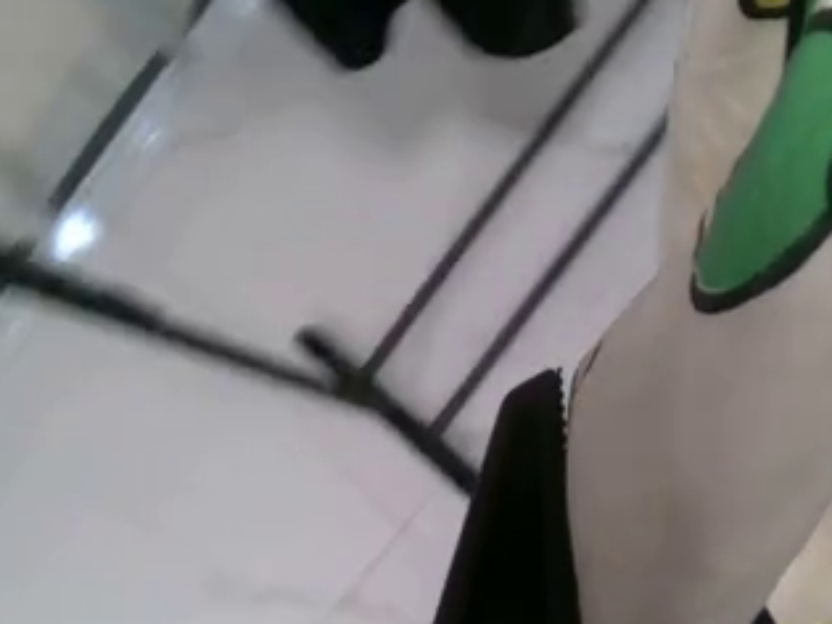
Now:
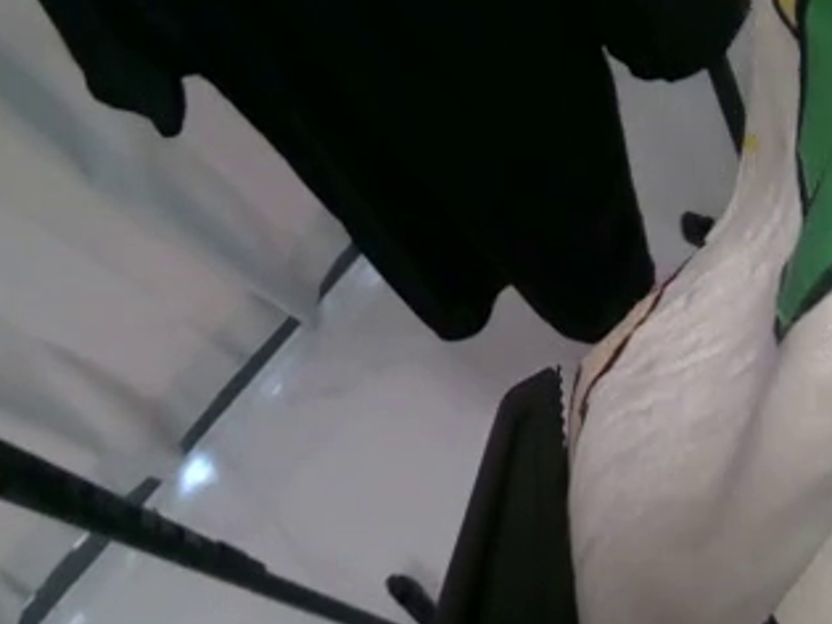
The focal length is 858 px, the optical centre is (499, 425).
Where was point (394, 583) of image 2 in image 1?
[308, 333]
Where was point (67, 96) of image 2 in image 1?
out of view
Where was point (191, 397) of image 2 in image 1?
[56, 145]
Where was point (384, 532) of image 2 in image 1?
[292, 290]
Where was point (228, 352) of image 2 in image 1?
[93, 93]
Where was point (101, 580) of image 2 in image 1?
out of view
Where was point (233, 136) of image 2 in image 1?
out of view
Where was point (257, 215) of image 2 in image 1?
out of view
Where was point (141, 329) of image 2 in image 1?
out of view
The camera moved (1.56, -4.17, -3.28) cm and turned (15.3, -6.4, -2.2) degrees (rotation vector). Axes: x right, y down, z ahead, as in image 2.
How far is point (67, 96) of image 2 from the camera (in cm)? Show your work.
In image 1: out of view, so can't triangulate
Depth by eye ~ 125.7 cm
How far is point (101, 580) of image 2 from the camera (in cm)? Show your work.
In image 1: out of view, so can't triangulate
Depth by eye ~ 162.8 cm
